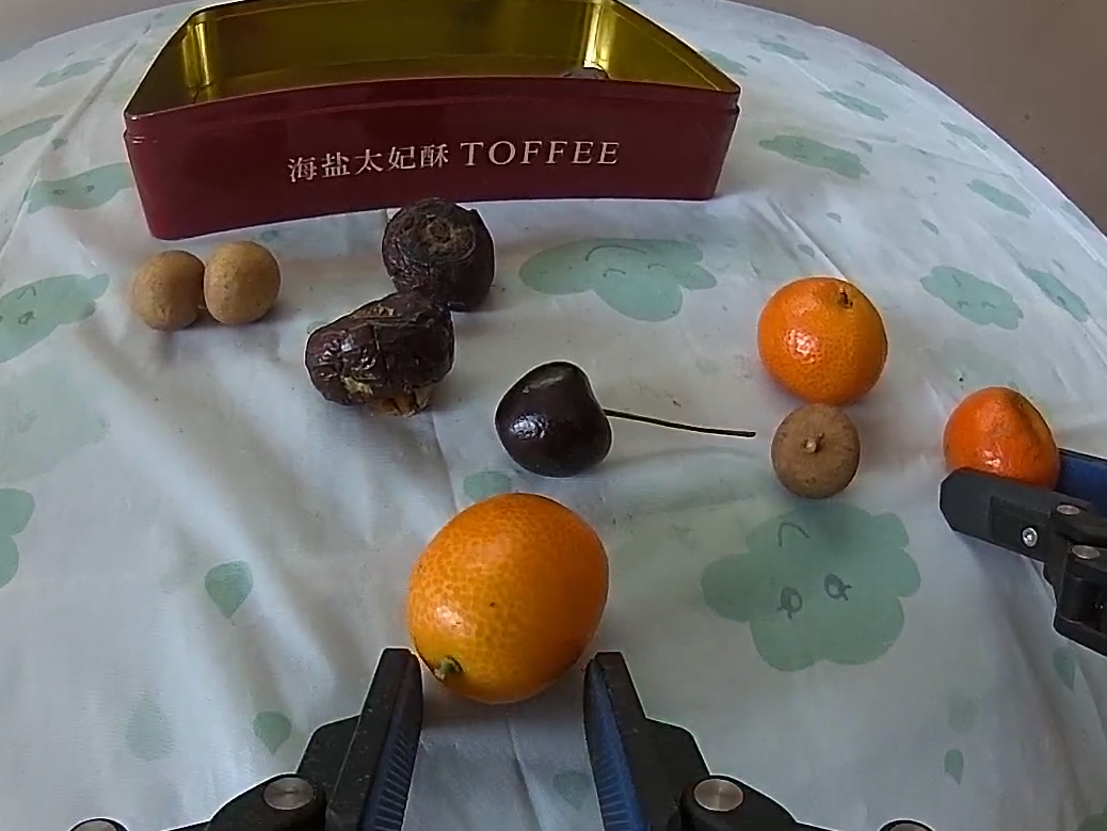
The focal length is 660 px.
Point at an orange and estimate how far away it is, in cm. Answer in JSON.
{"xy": [509, 587], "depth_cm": 10.8}
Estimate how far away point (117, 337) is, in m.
0.178
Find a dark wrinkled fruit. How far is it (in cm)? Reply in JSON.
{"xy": [438, 250], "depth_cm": 18.0}
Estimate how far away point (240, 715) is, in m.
0.120
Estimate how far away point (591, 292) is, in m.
0.202
